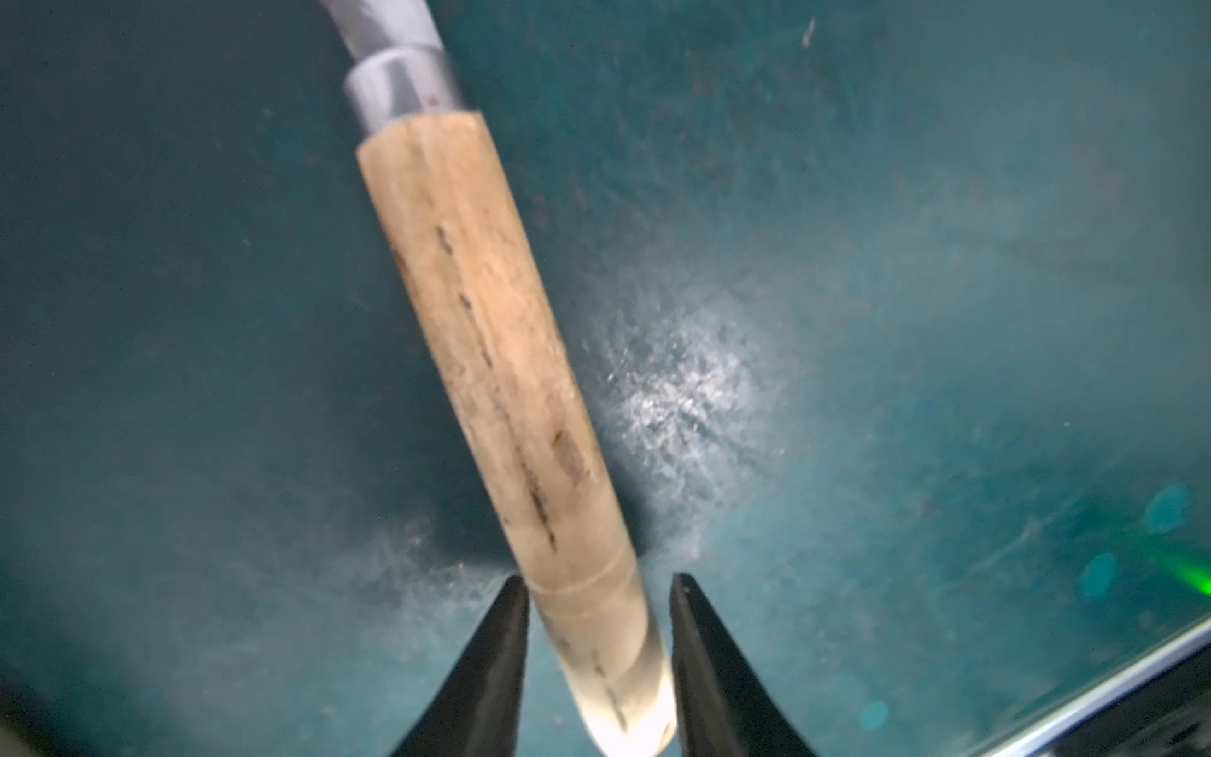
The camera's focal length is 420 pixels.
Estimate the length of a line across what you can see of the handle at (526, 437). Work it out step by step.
Physical size ≈ 2.1 cm
Edges: (474, 457), (587, 415)
Apparent size = √((587 − 474)² + (457 − 415)²) = 121 px
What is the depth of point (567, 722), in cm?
11.7
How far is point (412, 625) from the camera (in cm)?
10.1
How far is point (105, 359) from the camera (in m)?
0.076
